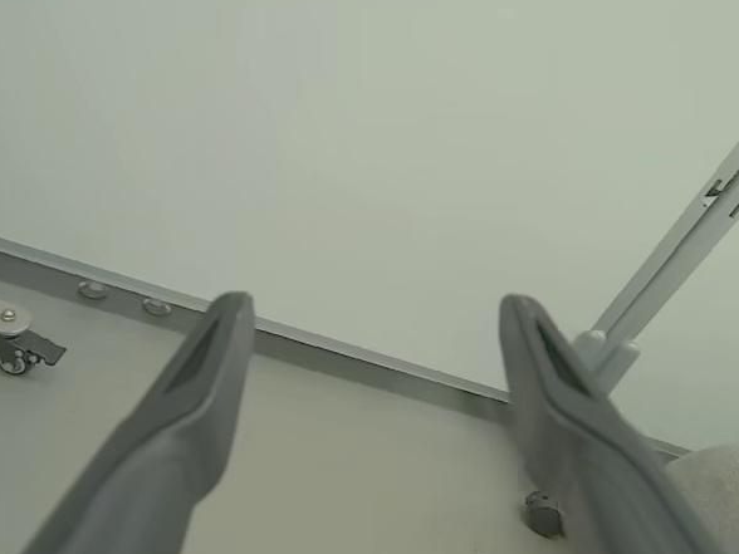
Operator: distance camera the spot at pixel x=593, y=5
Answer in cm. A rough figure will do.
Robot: Around 65 centimeters.
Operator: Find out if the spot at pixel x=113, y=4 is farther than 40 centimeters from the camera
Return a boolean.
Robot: True
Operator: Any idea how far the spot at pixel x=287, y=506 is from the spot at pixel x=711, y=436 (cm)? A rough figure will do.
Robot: Around 76 centimeters.
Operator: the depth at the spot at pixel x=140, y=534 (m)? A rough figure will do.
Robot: Around 0.07 meters.
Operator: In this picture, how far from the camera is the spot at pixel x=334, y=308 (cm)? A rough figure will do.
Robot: Around 83 centimeters.
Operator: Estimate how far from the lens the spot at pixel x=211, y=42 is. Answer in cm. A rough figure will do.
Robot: Around 63 centimeters.
